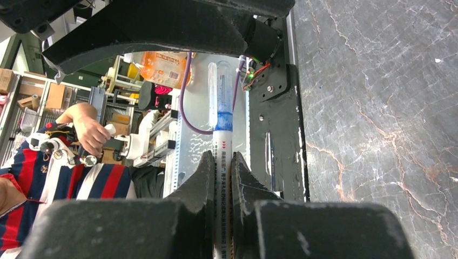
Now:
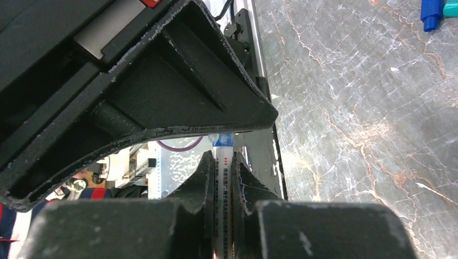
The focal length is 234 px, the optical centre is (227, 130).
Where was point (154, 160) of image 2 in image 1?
[173, 142]
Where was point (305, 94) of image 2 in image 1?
[337, 83]
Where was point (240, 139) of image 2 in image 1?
[263, 125]
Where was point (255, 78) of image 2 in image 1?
[286, 65]
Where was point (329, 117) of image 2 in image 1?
[360, 107]
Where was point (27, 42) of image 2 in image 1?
out of view
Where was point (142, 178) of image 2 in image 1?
[160, 159]
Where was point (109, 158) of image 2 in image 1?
[130, 137]
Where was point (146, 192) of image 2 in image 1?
[162, 174]
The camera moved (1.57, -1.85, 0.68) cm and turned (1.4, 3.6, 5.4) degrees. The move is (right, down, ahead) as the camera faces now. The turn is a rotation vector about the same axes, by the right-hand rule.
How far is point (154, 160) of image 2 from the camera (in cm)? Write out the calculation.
Match in image 1: (173, 142)
Lens distortion: small
With the camera's turn undone = (173, 142) rotated by (-1.4, -3.6, -5.4) degrees = (159, 154)
Disparity in y = 154 − 160 = -6 px, too small to triangulate
Depth ≈ 74.8 cm
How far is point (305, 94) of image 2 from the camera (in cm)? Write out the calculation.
Match in image 1: (337, 83)
Lens distortion: small
With the camera's turn undone = (337, 83) rotated by (-1.4, -3.6, -5.4) degrees = (315, 81)
Disparity in y = 81 − 94 = -13 px
Pixels from centre = 81 − 130 = -49 px
Depth = (focal length × move down − pixels from centre × move ahead) / disparity = (234 × (-1.85) − (-49) × 0.68) / (-13) = (-432.9 − (-33.32)) / (-13) = -399.58 / (-13) = 30.7 cm
